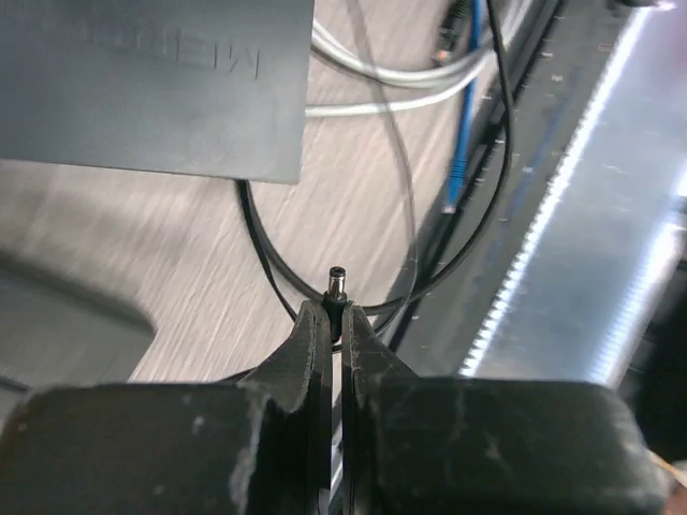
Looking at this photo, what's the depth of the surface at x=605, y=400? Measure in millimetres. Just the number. 34
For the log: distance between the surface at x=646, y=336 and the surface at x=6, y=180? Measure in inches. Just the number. 37.2
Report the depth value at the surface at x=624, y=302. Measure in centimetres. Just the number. 63.6
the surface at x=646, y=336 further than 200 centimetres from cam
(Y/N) N
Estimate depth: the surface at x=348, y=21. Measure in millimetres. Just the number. 248
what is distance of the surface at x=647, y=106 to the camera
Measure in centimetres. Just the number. 50.7
